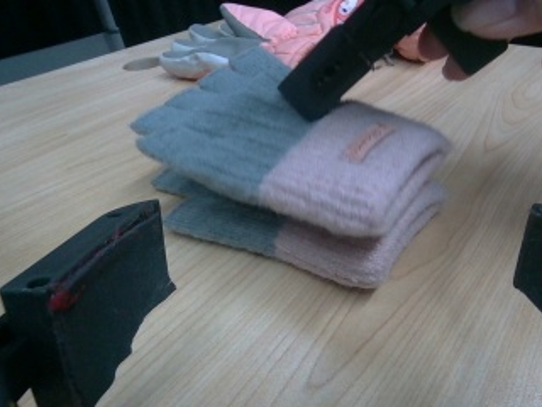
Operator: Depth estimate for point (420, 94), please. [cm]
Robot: 30.3 centimeters
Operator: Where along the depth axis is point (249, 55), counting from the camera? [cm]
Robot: 22.6 centimeters
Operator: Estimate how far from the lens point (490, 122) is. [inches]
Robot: 9.9 inches
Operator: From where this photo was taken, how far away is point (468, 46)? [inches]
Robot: 5.1 inches
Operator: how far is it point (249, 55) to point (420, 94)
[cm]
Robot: 16.0 centimeters
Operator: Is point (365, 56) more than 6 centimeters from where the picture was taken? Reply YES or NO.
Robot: YES
